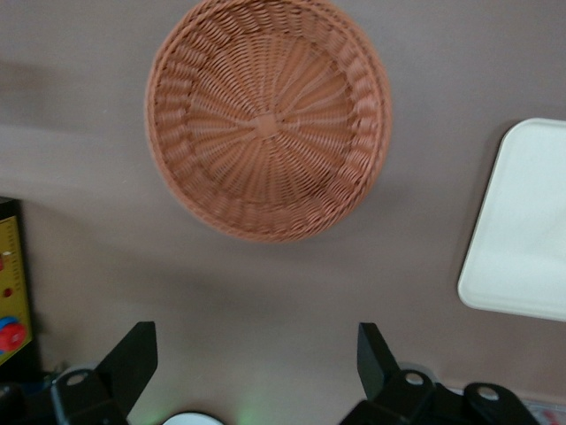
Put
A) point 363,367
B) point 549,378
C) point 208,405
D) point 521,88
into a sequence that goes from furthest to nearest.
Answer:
point 208,405, point 549,378, point 521,88, point 363,367

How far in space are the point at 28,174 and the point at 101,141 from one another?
13.4cm

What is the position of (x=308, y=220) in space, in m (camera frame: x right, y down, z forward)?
(0.029, 0.004, 0.445)

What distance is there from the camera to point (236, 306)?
21.52 inches

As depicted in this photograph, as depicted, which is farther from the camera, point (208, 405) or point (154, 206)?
point (208, 405)

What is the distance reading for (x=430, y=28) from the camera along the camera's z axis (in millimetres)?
402

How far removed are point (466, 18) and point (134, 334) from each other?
0.466 metres

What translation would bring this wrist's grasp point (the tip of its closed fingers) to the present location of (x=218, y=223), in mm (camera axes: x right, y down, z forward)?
(-75, -44, 286)

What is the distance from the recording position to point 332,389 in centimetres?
57.8

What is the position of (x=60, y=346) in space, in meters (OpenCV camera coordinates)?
(-0.402, 0.231, 0.609)

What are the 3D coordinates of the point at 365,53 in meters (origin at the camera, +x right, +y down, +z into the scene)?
(0.087, -0.176, 0.368)

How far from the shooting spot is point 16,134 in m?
0.494

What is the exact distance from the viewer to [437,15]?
1.303 ft

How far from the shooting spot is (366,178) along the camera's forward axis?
1.328ft

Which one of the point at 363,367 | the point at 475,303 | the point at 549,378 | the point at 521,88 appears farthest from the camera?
the point at 549,378

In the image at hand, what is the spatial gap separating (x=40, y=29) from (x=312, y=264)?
0.483 metres

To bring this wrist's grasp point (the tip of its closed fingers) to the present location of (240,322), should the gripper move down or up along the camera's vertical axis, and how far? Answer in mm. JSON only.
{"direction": "down", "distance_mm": 119}

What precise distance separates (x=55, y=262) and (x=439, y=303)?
2.000 feet

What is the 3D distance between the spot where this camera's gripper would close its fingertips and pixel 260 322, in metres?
0.406

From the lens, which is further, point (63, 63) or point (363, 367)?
point (63, 63)

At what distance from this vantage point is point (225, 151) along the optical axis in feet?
1.510

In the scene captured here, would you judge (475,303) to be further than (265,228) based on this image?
Yes

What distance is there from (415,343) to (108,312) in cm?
50.5

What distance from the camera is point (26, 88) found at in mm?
473

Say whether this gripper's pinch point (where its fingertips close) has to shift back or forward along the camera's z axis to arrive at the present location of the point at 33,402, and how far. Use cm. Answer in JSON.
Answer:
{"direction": "back", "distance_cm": 6.2}

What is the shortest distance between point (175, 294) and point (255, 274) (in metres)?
0.138

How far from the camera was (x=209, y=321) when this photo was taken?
56.1 cm
